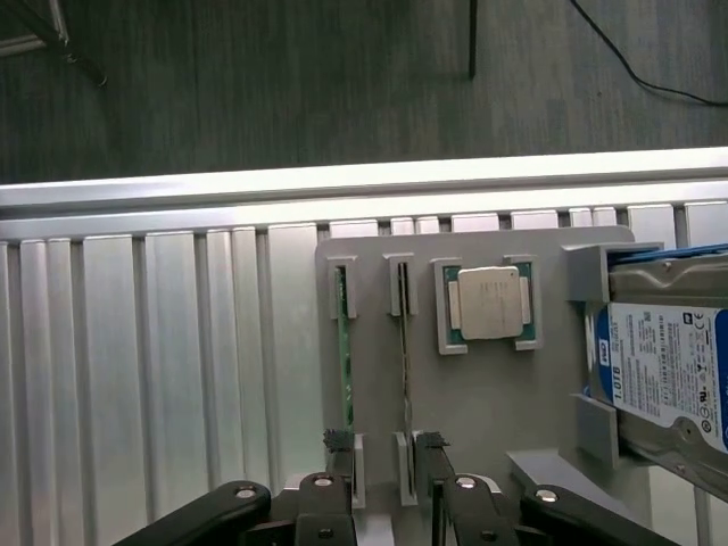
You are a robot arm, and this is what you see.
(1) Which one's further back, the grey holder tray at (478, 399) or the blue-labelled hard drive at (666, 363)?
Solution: The grey holder tray, I'd say.
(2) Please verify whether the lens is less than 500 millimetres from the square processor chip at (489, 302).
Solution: yes
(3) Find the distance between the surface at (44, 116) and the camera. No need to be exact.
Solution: Maybe 1104 millimetres.
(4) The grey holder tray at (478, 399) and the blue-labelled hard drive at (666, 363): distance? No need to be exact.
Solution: Roughly 108 millimetres in a straight line.
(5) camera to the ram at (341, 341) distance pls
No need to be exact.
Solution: 261 millimetres or so.
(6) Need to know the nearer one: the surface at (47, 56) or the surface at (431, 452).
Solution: The surface at (431, 452), it seems.
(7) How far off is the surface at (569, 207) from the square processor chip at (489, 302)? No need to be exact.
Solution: Straight line: 90 millimetres.
